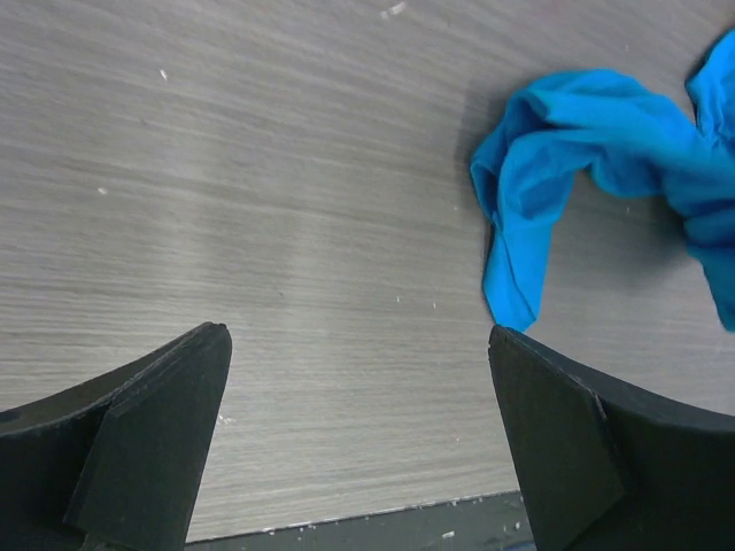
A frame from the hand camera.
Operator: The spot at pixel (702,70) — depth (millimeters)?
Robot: 464 millimeters
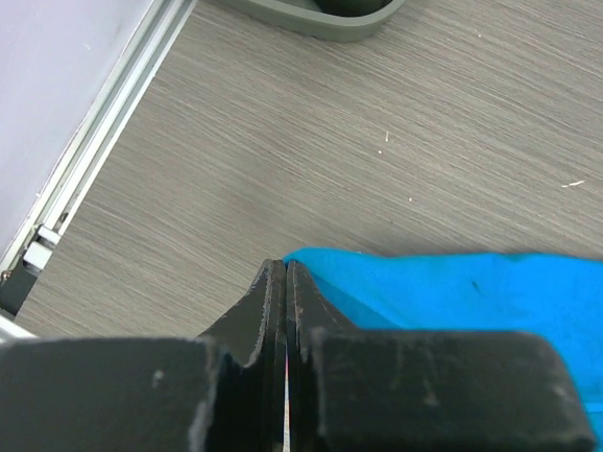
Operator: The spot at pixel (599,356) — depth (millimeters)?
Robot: 373 millimeters
